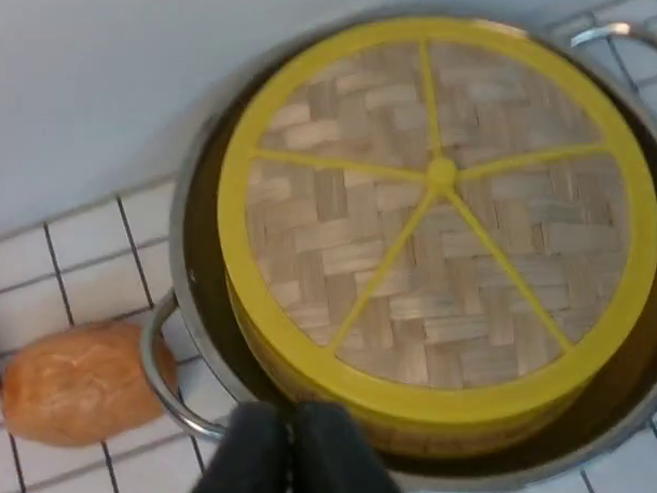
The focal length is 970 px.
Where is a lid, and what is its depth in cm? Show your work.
Location: (439, 202)
Edges: (218, 221), (656, 221)
Size in the image = 656 - 218 = 438 px
Real size ≈ 20.8 cm
Depth = focal length · real size / size in the image = 970 · 20.8 / 438 = 46.1 cm
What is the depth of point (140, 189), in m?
0.585
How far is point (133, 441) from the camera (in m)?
0.547
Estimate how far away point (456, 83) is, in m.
0.500
